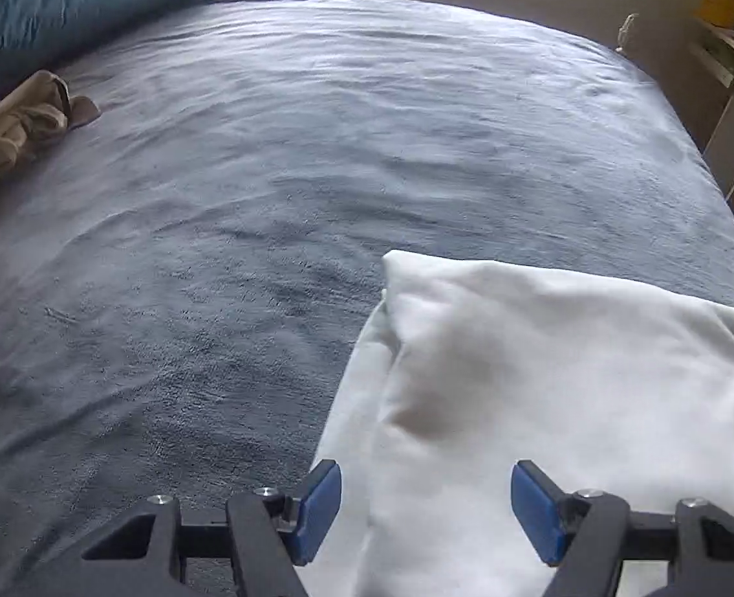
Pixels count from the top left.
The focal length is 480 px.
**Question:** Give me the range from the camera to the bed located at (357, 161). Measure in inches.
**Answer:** ~22.6 in

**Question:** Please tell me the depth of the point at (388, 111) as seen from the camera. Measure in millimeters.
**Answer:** ~672 mm

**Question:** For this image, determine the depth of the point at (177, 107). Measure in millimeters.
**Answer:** ~689 mm

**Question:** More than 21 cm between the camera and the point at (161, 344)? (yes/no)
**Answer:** Yes

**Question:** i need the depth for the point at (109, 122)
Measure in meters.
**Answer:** ~0.671 m

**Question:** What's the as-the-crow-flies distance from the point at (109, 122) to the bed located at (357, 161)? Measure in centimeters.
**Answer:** ~43.5 cm

